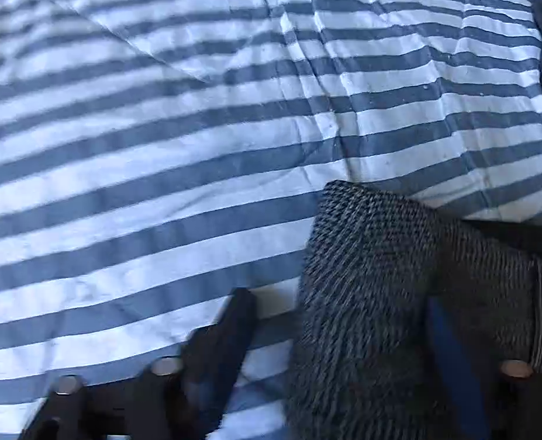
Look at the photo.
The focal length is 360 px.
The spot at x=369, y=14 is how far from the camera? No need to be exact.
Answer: The depth is 20 cm.
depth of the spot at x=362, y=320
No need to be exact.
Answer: About 12 cm.
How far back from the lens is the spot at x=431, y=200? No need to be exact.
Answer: About 17 cm from the camera.
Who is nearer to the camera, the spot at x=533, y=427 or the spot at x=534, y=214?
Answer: The spot at x=533, y=427 is in front.
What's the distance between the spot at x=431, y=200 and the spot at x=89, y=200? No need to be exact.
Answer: It comes to 16 cm.
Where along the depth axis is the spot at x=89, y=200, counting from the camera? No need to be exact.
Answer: Its depth is about 14 cm.
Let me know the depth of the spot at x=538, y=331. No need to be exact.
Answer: Somewhere near 14 cm.
